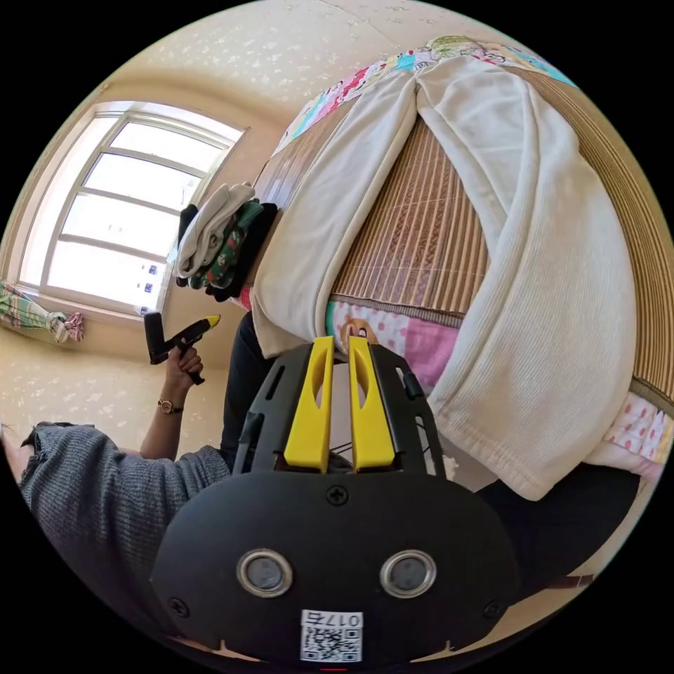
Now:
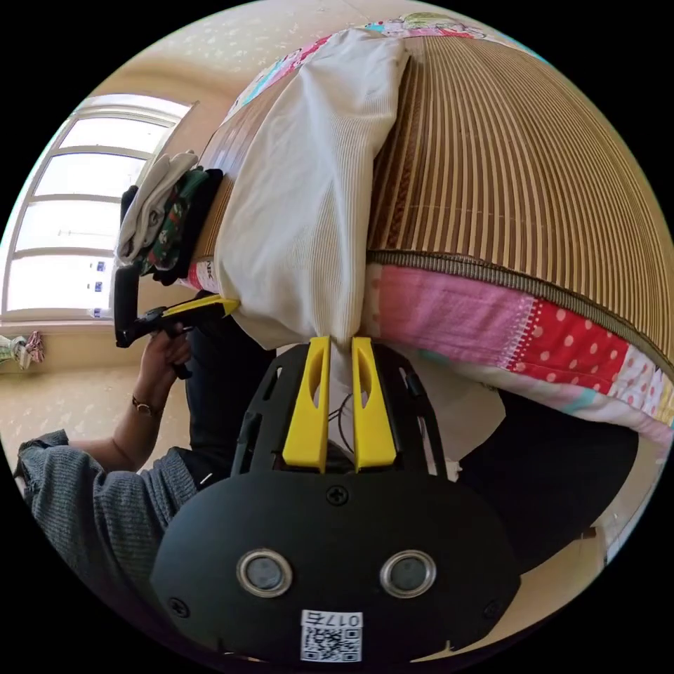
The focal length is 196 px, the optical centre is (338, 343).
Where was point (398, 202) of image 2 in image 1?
[426, 264]
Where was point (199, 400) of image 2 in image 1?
[238, 408]
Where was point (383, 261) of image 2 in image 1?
[410, 314]
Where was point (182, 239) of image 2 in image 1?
[237, 263]
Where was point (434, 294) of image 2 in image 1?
[448, 344]
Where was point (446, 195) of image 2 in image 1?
[465, 259]
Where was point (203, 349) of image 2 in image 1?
[248, 365]
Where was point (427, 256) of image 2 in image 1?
[444, 313]
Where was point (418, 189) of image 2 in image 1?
[442, 253]
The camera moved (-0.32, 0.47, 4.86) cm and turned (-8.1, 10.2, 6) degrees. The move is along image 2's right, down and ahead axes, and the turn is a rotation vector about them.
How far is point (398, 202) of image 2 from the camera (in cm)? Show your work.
Match in image 1: (426, 264)
Lens distortion: too large to triangulate
Estimated depth ≈ 15.1 cm
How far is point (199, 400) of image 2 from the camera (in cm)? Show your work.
Match in image 1: (238, 408)
Lens distortion: too large to triangulate
Estimated depth ≈ 35.7 cm
